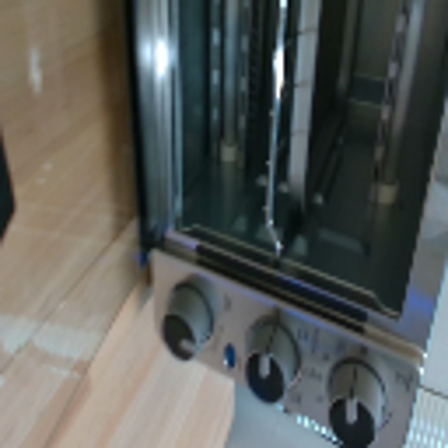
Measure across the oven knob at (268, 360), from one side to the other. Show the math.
Actual size ≈ 3.4 cm
Opposite edges: (250, 360), (299, 360)
Apparent size = 299 − 250 = 49 px
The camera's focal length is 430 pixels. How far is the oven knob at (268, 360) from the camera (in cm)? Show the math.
Depth = focal length × actual size ÷ apparent size = 430 × 3.4 ÷ 49 = 29.8 cm
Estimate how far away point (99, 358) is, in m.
0.32
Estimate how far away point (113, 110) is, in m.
0.29
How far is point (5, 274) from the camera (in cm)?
22.3
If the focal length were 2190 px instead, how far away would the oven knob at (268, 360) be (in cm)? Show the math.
Depth = focal length × actual size ÷ apparent size = 2190 × 3.4 ÷ 49 = 152.0 cm
